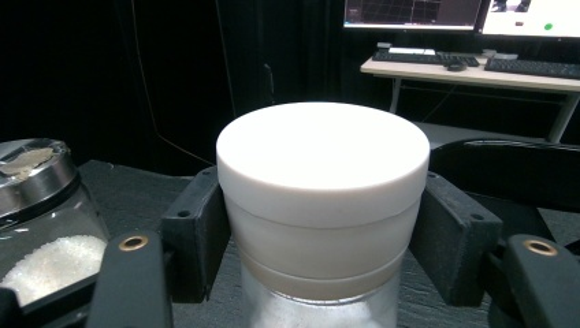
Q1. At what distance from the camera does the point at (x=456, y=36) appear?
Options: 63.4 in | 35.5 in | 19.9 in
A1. 63.4 in

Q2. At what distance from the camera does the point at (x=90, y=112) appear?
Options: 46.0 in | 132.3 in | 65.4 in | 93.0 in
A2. 46.0 in

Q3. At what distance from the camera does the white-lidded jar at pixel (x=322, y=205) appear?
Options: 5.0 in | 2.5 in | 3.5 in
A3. 2.5 in

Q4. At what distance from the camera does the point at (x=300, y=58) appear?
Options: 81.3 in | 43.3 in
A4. 81.3 in

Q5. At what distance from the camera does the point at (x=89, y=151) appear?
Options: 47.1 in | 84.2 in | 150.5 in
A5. 47.1 in

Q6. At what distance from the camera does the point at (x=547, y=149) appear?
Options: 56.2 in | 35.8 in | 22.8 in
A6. 22.8 in

